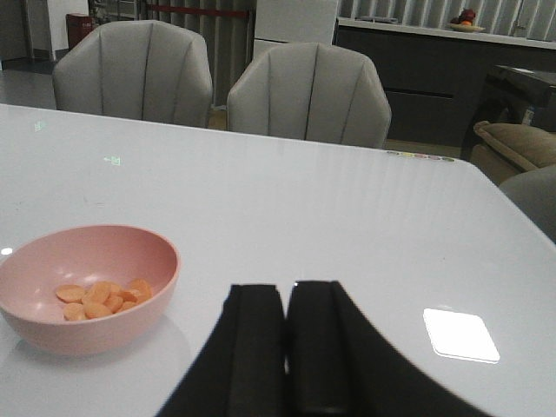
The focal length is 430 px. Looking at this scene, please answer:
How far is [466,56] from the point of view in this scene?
2547 millimetres

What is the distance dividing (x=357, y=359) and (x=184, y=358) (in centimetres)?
28.7

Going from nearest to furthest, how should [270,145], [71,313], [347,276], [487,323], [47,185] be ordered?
[71,313]
[487,323]
[347,276]
[47,185]
[270,145]

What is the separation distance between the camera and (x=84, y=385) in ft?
1.004

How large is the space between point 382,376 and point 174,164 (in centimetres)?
65.6

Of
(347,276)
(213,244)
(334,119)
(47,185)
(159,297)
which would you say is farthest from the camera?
(334,119)

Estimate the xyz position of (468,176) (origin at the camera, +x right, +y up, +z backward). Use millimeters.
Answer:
(348, 39, -776)

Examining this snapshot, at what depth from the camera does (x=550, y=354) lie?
381 mm

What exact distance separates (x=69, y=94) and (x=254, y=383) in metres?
1.322

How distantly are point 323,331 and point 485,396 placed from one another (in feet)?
1.022

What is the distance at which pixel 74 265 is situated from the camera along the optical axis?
381mm

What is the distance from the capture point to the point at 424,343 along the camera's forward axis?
37.8 centimetres

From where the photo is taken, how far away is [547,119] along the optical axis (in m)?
1.428

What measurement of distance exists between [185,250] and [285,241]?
0.388 feet

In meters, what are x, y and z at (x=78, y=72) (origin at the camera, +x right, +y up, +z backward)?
(-0.557, 0.355, -1.218)

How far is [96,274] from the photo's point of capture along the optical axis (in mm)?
388

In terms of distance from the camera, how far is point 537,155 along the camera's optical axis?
1.182m

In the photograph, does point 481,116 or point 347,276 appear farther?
point 481,116

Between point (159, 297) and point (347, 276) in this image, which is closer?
point (159, 297)

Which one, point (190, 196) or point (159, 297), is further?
point (190, 196)

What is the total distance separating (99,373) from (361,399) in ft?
0.984

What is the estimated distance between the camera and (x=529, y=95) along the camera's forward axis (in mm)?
1494

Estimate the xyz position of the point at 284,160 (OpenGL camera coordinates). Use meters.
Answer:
(0.016, 0.068, -0.768)
